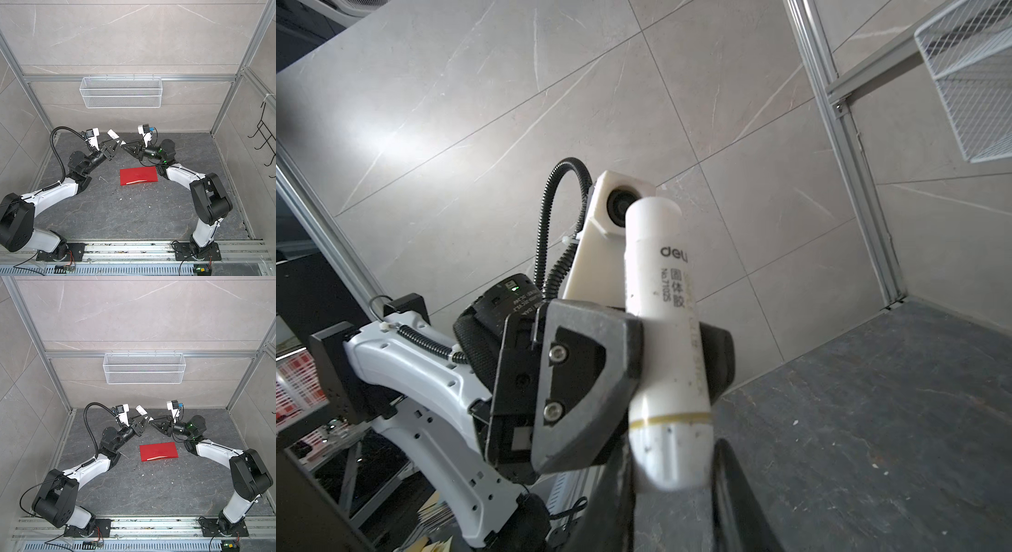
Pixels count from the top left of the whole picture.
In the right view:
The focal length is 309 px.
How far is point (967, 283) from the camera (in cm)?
52.2
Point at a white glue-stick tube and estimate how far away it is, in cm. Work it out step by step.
Position in the image: (664, 311)
Endpoints: (663, 198), (672, 491)
Apparent size = √((672 - 663)² + (491 - 198)²) = 293 px
True size ≈ 8.9 cm
Distance from the camera = focal length × true size / apparent size = 309 × 8.9 / 293 = 9.4 cm
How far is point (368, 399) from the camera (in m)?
0.334
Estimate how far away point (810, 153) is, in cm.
66.0
